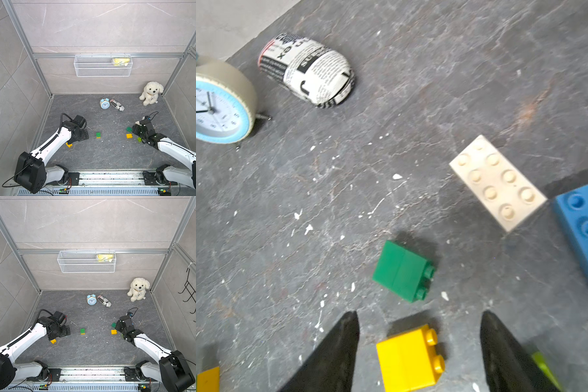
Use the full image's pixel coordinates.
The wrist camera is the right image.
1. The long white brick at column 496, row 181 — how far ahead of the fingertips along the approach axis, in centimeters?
7.9
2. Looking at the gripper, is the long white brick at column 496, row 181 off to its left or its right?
right
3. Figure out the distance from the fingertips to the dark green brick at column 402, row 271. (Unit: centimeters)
7.5
